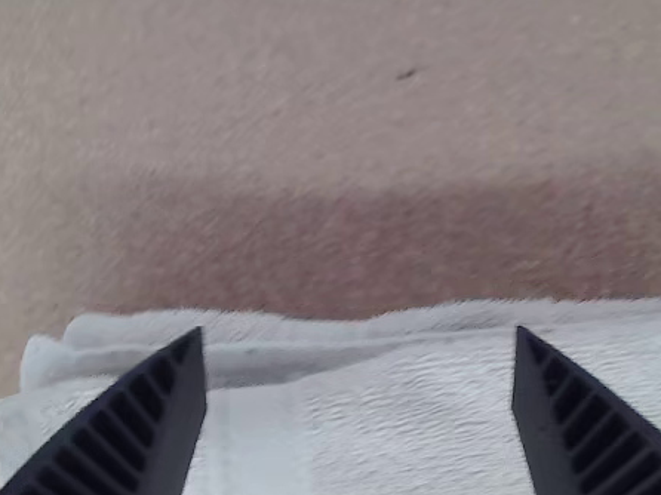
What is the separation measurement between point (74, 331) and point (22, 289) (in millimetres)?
32

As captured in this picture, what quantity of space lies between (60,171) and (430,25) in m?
0.134

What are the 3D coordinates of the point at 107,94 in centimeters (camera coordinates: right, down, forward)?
(-7.7, -5.3, 26.7)

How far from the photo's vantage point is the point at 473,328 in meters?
0.241

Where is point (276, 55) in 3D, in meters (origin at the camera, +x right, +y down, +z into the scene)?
(-0.018, -0.063, 0.262)

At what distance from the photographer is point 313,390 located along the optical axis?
242mm

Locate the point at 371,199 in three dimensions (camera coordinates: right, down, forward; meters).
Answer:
(0.013, -0.015, 0.253)

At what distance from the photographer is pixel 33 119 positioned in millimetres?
269

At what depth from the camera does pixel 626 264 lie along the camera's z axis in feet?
0.799

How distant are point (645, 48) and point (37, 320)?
225 mm

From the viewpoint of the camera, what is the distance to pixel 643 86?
0.250 m

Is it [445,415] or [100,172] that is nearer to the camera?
[445,415]

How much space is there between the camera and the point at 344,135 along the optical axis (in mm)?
256

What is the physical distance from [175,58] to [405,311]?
0.114 m

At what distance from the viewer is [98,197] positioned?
0.263m

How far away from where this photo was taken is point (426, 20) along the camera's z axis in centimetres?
25.9

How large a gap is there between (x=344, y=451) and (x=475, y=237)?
0.076 metres

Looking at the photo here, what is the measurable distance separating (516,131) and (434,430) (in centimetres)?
9.7

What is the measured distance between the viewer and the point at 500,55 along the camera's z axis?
10.04 inches
